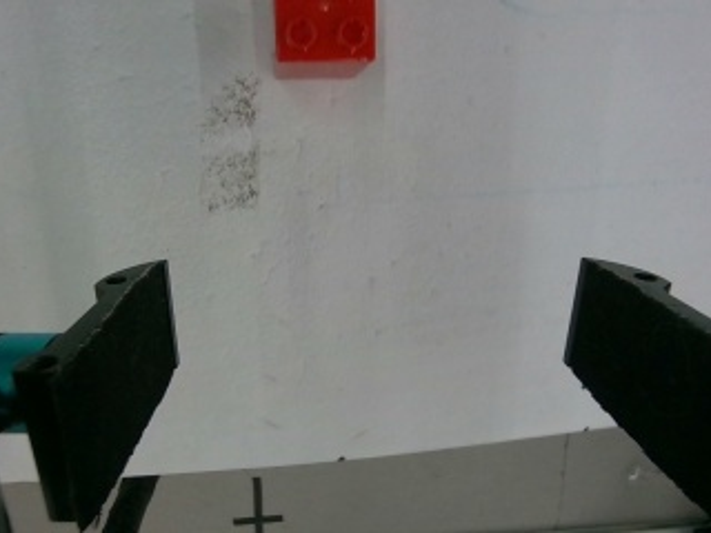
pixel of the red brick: (x=327, y=34)
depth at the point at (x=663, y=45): 21.3 centimeters.
